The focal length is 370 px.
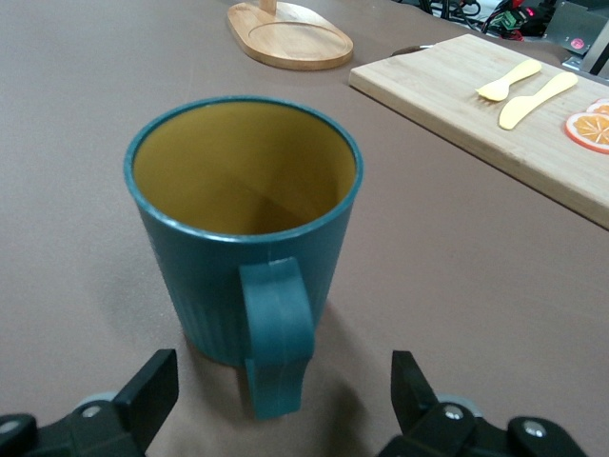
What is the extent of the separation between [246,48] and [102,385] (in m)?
0.384

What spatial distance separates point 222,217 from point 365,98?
0.830 ft

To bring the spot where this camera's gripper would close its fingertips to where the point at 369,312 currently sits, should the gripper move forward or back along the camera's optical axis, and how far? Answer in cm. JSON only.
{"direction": "forward", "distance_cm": 3.7}

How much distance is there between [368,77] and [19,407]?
0.368m

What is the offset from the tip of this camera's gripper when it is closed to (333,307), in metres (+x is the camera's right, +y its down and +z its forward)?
(0.025, -0.022, 0.037)

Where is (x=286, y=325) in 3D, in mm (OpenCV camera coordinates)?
(-6, 26, 104)

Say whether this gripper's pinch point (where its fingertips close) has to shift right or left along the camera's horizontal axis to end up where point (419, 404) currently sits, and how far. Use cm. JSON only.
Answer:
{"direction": "right", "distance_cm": 4.5}

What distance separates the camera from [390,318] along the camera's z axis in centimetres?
20.0

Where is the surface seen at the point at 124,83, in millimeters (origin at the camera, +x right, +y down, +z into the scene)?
(-177, -144, 353)

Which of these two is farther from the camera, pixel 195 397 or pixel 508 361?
pixel 508 361

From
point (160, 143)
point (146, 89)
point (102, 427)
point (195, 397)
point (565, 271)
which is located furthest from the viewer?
point (146, 89)

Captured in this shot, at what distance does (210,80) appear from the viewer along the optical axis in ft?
1.226

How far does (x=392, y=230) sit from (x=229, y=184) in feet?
0.391

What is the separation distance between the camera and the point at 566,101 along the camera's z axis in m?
0.378

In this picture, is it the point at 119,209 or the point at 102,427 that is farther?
the point at 119,209

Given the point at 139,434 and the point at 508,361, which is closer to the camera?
the point at 139,434

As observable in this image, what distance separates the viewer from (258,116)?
6.19 inches

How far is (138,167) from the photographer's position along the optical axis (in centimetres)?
12.6

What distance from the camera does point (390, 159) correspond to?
1.003ft

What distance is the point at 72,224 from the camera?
224 mm

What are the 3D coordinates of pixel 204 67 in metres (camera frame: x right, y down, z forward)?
(-0.111, -0.177, 0.394)

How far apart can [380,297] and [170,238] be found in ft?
0.440

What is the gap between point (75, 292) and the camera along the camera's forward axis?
0.192 meters

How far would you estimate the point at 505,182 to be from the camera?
0.299m

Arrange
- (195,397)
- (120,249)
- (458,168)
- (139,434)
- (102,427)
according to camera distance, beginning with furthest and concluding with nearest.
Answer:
1. (458,168)
2. (120,249)
3. (195,397)
4. (139,434)
5. (102,427)

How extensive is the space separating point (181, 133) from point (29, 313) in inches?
4.87

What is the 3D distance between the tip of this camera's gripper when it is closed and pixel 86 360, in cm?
9.2
